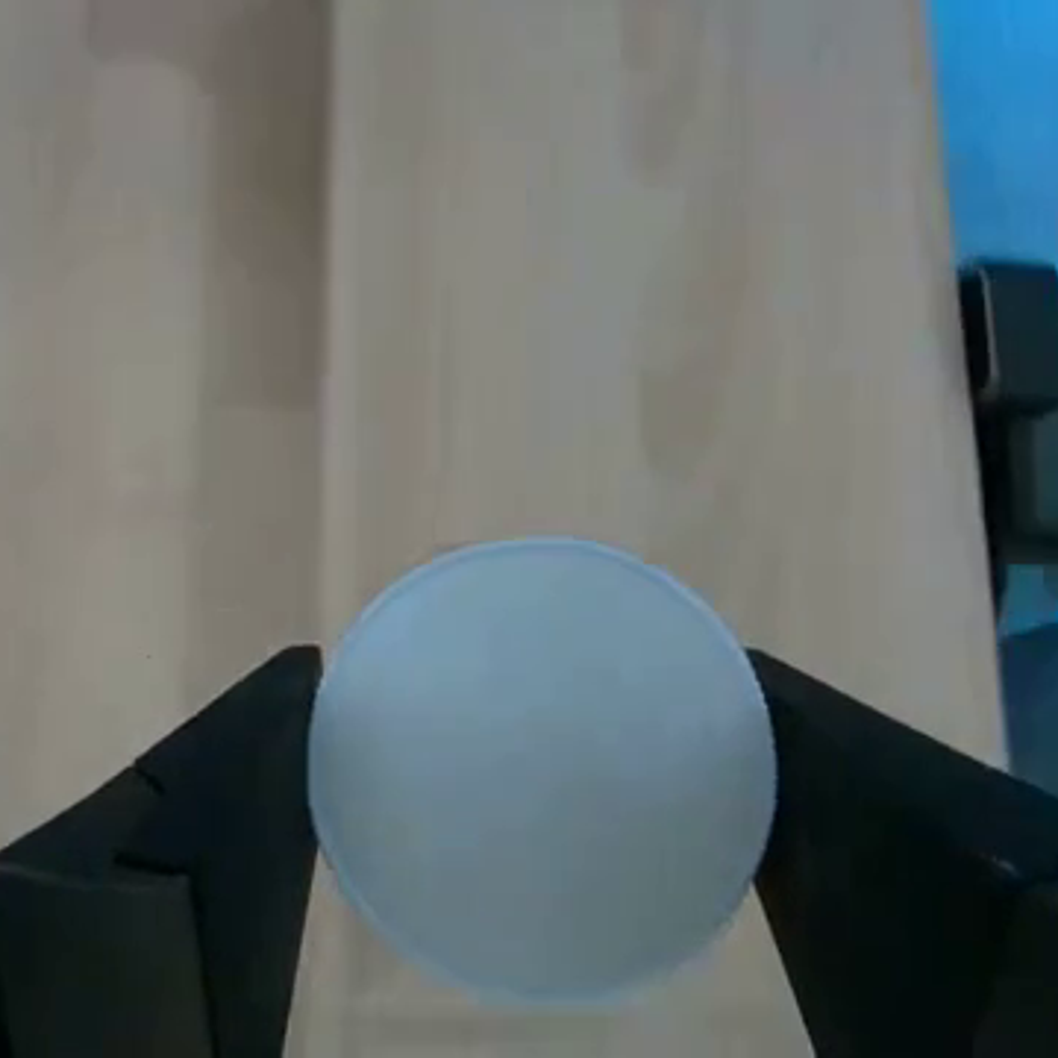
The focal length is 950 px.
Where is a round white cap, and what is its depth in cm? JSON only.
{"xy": [545, 768], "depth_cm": 9.1}
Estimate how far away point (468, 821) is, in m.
0.09
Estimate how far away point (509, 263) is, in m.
0.29
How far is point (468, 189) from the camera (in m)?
0.29
